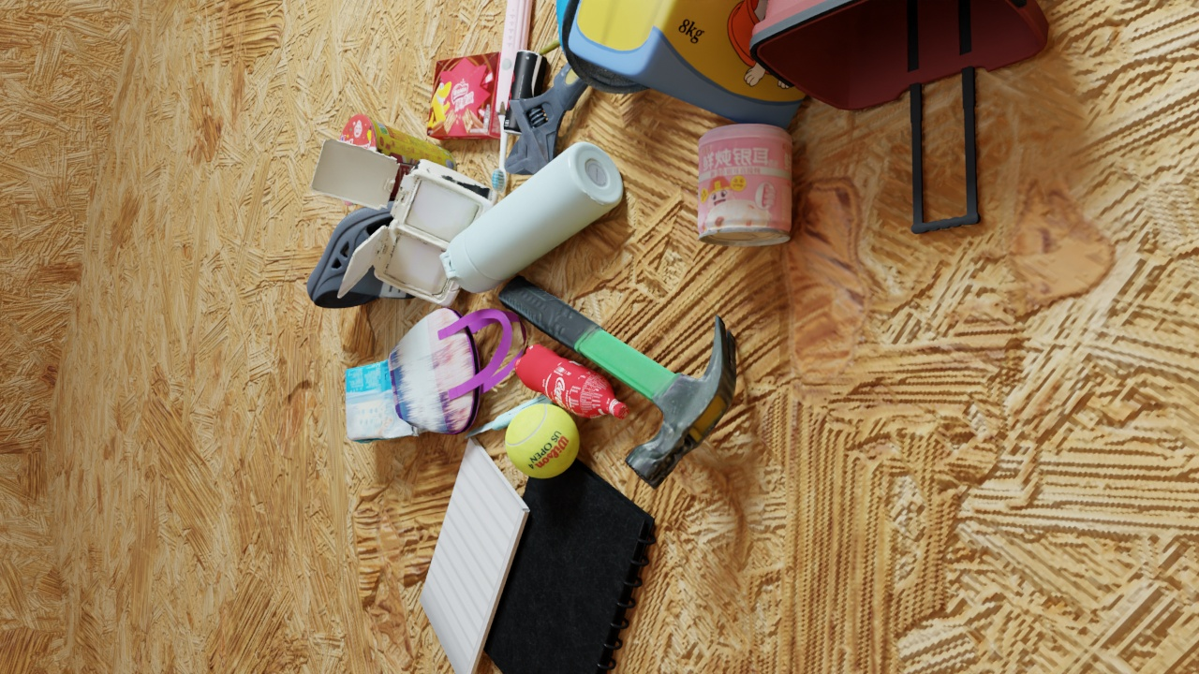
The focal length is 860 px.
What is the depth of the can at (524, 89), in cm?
86.1
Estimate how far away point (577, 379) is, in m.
0.747
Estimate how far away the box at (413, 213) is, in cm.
87.9
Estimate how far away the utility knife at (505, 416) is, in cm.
86.0
